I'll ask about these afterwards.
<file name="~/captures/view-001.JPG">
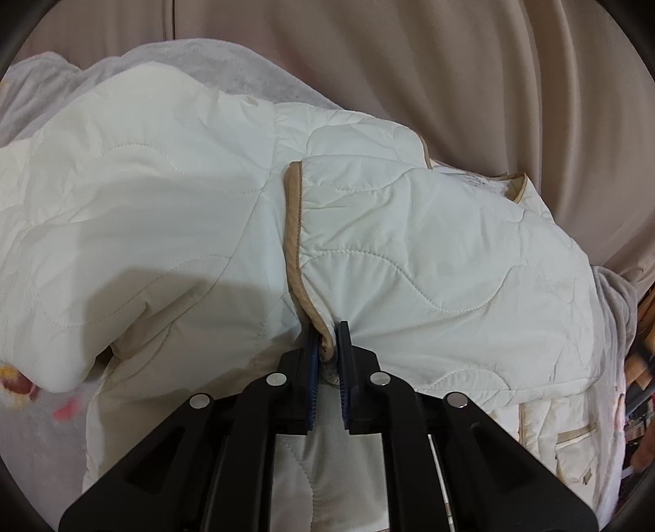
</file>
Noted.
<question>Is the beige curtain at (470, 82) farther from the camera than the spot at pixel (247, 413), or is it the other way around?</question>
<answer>beige curtain at (470, 82)</answer>
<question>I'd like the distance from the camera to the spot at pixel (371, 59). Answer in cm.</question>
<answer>20.3</answer>
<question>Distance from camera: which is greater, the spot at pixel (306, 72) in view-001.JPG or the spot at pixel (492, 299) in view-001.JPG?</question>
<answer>spot at pixel (306, 72) in view-001.JPG</answer>
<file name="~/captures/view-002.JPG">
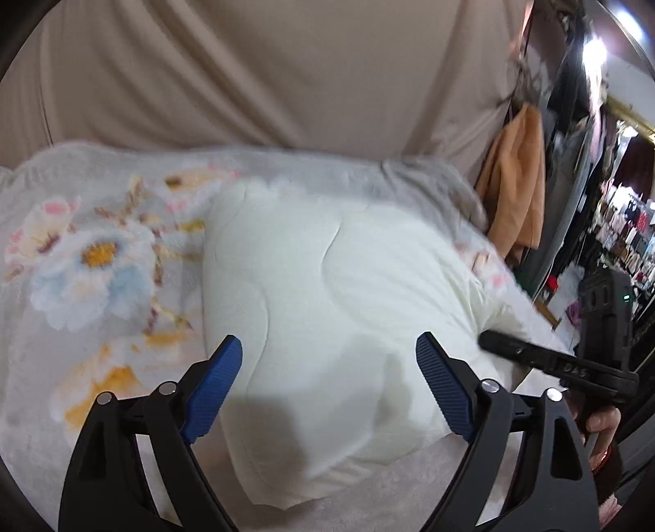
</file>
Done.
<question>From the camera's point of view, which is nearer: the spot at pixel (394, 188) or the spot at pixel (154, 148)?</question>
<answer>spot at pixel (154, 148)</answer>
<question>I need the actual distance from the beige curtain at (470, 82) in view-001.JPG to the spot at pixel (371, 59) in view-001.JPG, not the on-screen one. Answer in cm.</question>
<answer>11.5</answer>
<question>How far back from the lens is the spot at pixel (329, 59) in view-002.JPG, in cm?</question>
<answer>39.9</answer>
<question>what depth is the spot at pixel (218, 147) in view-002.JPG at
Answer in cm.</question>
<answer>49.5</answer>
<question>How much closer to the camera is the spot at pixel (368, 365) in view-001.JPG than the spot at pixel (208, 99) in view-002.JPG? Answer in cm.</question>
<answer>30.0</answer>
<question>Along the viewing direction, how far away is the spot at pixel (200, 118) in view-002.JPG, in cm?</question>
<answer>41.9</answer>
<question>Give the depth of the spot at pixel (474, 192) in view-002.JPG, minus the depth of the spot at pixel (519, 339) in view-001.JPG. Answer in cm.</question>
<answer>51.5</answer>
